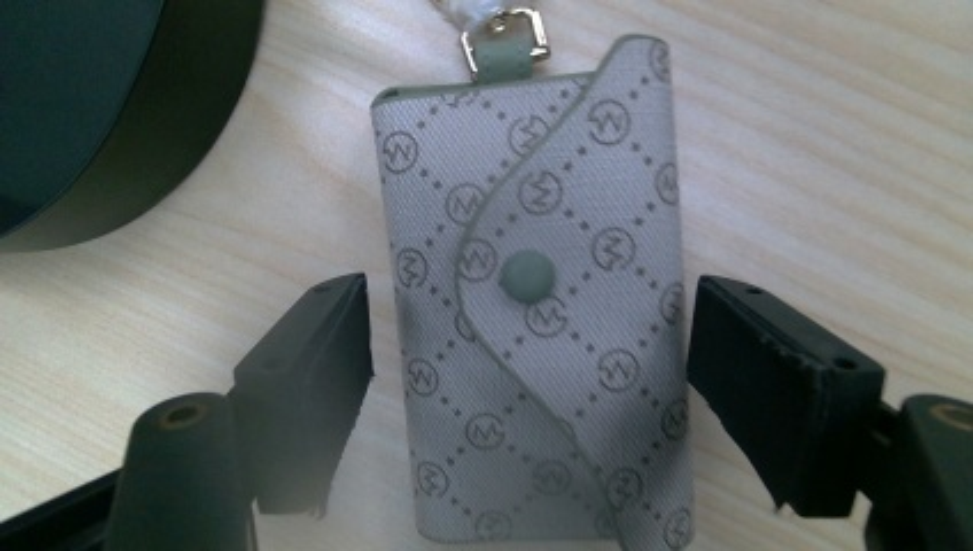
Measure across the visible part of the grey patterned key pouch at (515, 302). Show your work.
Physical span: about 6.0 cm
Opposite edges: (397, 312), (683, 290)
Span in the image = sqrt((683 - 397)^2 + (312 - 290)^2) = 287 px
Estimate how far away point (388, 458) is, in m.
0.13
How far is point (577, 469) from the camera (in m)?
0.11
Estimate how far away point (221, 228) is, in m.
0.13
